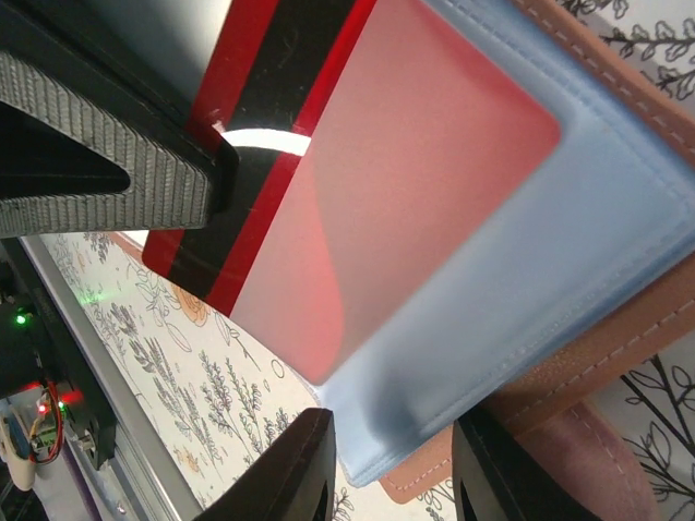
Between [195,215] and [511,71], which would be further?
[195,215]

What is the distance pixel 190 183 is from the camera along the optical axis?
0.300ft

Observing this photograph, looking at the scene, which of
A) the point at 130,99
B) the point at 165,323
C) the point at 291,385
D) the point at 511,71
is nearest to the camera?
the point at 511,71

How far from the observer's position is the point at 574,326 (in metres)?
0.06

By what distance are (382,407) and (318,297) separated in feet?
0.09

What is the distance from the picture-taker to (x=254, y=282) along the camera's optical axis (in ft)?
0.36

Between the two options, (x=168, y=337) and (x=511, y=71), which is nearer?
(x=511, y=71)

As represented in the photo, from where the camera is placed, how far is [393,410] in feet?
0.30

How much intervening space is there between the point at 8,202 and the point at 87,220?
0.043ft

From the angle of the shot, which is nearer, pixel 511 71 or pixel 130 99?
pixel 511 71

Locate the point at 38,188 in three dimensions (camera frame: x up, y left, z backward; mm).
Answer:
(14, 58, -94)

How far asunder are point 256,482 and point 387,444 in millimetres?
39

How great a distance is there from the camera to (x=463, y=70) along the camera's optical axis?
6.6cm

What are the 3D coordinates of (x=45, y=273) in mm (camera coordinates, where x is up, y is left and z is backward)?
(-9, 207, -342)

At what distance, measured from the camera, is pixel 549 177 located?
62 mm

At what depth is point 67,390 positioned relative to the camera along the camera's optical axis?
1.082 ft

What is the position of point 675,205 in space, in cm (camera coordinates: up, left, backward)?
(0.7, -3.9, -5.2)

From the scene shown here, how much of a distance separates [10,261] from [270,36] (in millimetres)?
361

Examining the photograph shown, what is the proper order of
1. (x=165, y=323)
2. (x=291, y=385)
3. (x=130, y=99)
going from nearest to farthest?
(x=130, y=99) → (x=291, y=385) → (x=165, y=323)

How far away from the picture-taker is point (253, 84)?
0.286 ft

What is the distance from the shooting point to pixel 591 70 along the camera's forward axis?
60mm

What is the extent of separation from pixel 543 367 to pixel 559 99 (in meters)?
0.04
